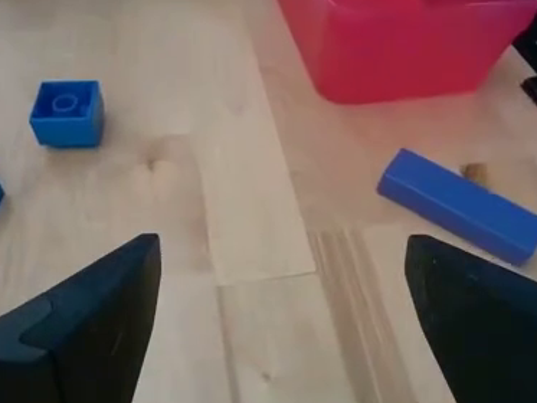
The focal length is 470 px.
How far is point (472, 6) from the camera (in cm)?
23.6
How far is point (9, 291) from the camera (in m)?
0.205
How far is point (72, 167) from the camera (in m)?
0.250
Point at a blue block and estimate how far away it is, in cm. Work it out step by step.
Position in the image: (441, 196)
Edges: (449, 231), (473, 183)
Size in the image = √((473 - 449)² + (231 - 183)²) = 54 px
Physical size ≈ 2.7 cm
Depth = focal length · physical size / size in the image = 470 · 2.7 / 54 = 23.5 cm
